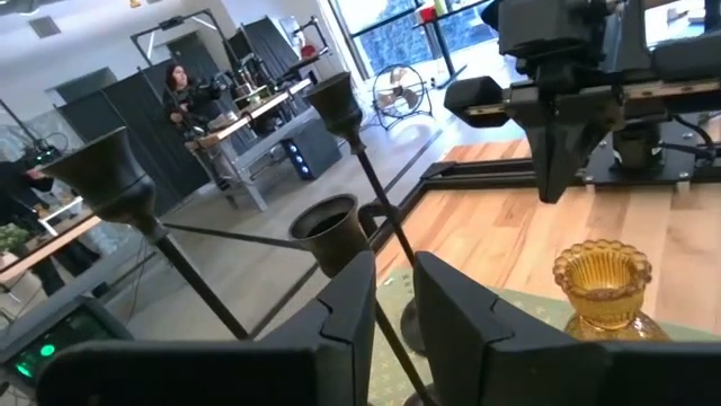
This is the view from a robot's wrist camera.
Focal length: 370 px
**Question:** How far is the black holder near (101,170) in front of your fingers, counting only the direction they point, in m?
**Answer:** 0.037 metres or so.

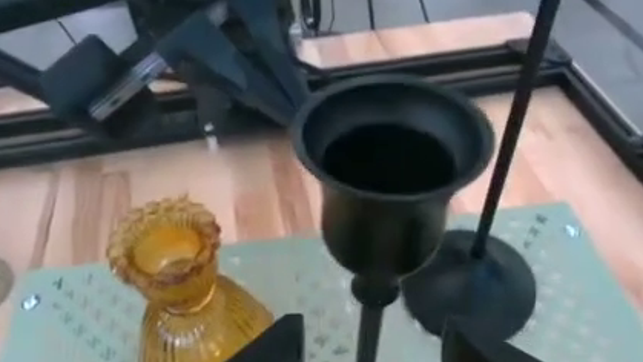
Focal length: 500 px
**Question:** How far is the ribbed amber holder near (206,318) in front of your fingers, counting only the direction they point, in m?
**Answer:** 0.079 metres or so.

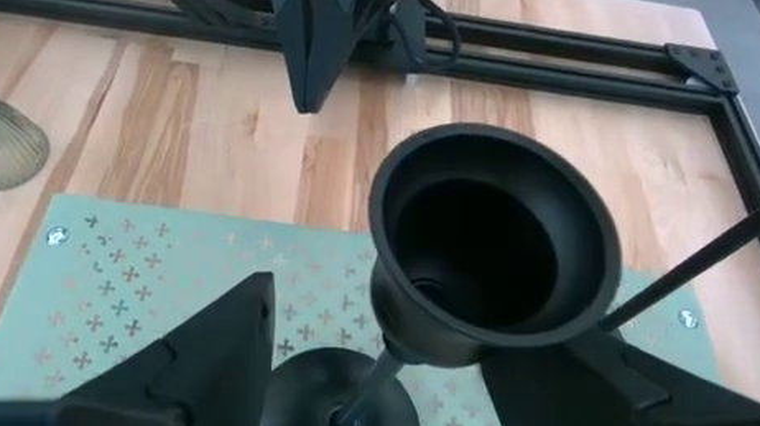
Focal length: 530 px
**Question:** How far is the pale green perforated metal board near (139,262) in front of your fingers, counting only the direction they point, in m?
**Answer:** 0.118 metres or so.

